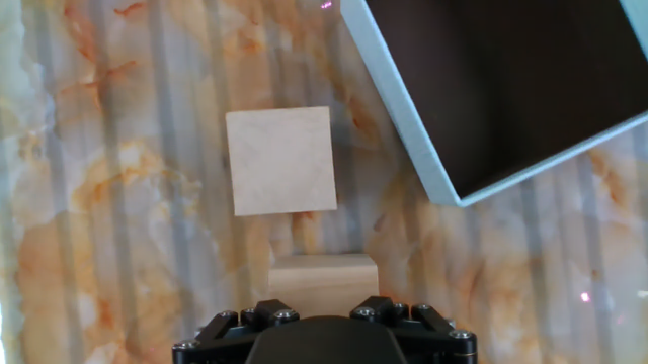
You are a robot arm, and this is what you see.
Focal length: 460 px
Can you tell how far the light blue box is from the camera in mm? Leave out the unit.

265

